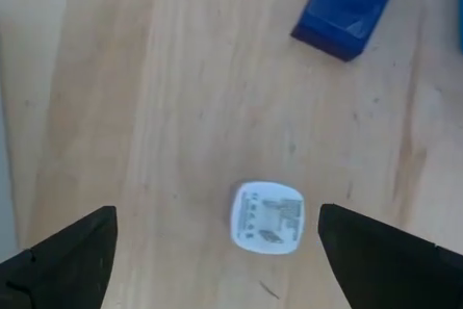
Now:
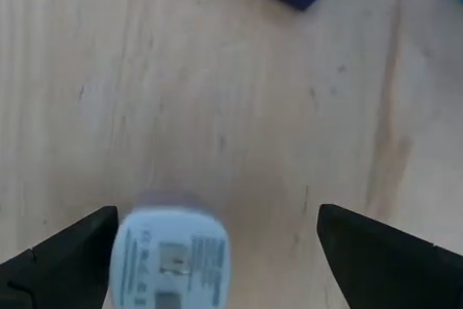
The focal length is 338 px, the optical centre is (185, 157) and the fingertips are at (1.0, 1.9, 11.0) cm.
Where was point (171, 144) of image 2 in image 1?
[257, 150]
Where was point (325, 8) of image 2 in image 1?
[364, 61]
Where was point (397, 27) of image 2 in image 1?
[415, 72]
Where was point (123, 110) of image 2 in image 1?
[227, 128]
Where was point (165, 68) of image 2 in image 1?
[255, 100]
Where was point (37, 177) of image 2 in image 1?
[171, 168]
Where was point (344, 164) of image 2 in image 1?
[377, 168]
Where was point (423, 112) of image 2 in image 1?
[438, 131]
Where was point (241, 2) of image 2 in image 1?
[306, 58]
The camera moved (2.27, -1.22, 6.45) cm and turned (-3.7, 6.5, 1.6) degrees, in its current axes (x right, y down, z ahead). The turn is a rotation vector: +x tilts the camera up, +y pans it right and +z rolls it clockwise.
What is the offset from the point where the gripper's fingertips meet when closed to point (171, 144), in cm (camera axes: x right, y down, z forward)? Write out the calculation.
Match in image 1: (257, 150)
Lens distortion: small
Corrected for the turn = (257, 150) rotated by (3.7, -6.5, -1.6) degrees = (217, 127)
Disparity in x = 217 − 171 = 46 px
Pixels from centre = 217 − 185 = 32 px
Depth = (focal length × move right − pixels from centre × move ahead) ÷ disparity = (338 × 2.27 − 32 × 6.45) ÷ 46 = (767.26 − 206.4) ÷ 46 = 560.86 ÷ 46 = 12.2 cm
Right of the camera = (x − centre x) × depth ÷ focal length = (171 − 185) × 12.2 ÷ 338 = -0.5 cm
Down from the camera = (y − centre y) × depth ÷ focal length = (144 − 157) × 12.2 ÷ 338 = -0.5 cm
Offset = (right, down, depth) − fingertips = (-0.5, -0.5, 12.2) − (1.0, 1.9, 11.0) = (-1.5, -2.4, 1.2) cm
If I closed now, would that point be between the fingertips? no
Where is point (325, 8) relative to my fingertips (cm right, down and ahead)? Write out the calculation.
Match in image 1: (364, 61)
Lens distortion: small
Corrected for the turn = (364, 61) rotated by (3.7, -6.5, -1.6) degrees = (318, 38)
Disparity in y = 38 − 8 = 30 px
Pixels from centre = 38 − 157 = -119 px
Depth = (focal length × move down − pixels from centre × move ahead) ÷ disparity = (338 × (-1.22) − (-119) × 6.45) ÷ 30 = (-412.36 − (-767.55)) ÷ 30 = 355.19 ÷ 30 = 11.8 cm
Right of the camera = (x − centre x) × depth ÷ focal length = (325 − 185) × 11.8 ÷ 338 = 4.9 cm
Down from the camera = (y − centre y) × depth ÷ focal length = (8 − 157) × 11.8 ÷ 338 = -5.2 cm
Offset = (right, down, depth) − fingertips = (4.9, -5.2, 11.8) − (1.0, 1.9, 11.0) = (3.9, -7.1, 0.8) cm
If I closed now, would that point be between the fingertips? no
